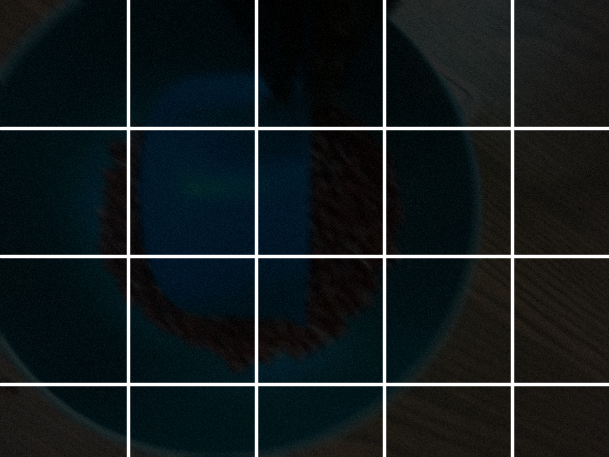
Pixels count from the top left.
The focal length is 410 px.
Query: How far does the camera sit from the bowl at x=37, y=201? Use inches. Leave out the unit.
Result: 5.9
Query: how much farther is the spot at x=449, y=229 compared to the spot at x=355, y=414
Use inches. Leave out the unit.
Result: 0.8
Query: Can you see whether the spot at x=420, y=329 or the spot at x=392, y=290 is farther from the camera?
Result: spot at x=392, y=290
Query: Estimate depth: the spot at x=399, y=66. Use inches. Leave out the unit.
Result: 6.1
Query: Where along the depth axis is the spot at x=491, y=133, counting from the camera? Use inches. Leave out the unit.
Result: 10.1
